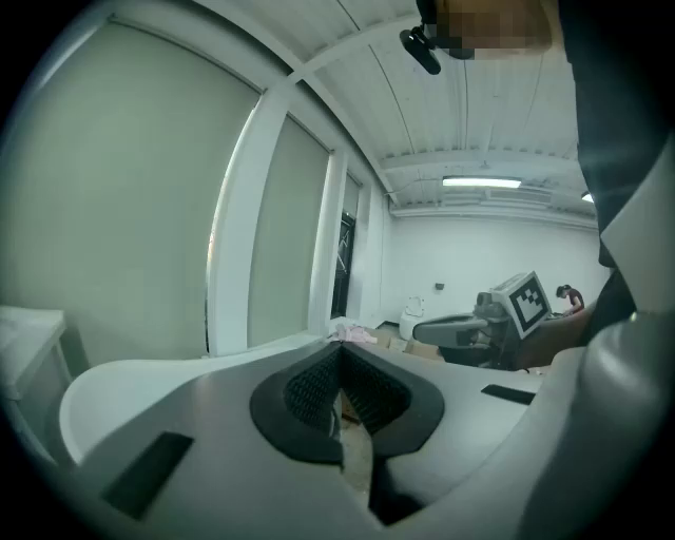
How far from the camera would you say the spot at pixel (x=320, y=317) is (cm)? 170.4 centimeters, roughly.
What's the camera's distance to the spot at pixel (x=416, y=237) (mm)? It's 3760 millimeters away.
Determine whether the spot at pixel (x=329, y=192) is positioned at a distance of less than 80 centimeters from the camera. No.
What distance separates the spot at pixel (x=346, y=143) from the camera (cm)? Looks like 183.6 centimeters.
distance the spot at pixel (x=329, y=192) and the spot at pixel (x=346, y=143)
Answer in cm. Approximately 78.7 centimeters.
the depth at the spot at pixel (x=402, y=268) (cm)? 382.7 centimeters or so.
